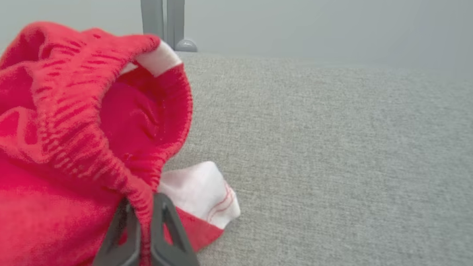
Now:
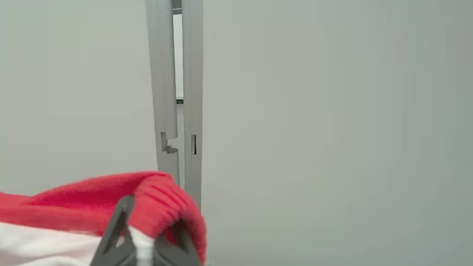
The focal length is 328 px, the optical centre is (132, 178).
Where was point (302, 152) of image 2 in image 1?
out of view
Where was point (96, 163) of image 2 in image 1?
out of view
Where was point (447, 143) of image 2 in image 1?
out of view
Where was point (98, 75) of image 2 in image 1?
out of view
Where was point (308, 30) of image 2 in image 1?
out of view
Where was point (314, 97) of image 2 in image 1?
out of view
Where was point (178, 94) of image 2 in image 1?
out of view
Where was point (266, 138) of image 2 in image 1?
out of view
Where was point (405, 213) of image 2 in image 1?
out of view
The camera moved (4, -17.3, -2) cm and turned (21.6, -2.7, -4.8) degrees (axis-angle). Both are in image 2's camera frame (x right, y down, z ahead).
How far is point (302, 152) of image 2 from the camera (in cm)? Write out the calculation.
Same point in image 1: out of view, so can't triangulate
Depth ≈ 47.7 cm
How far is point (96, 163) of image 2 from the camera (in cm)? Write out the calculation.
Same point in image 1: out of view, so can't triangulate
Depth ≈ 62.7 cm
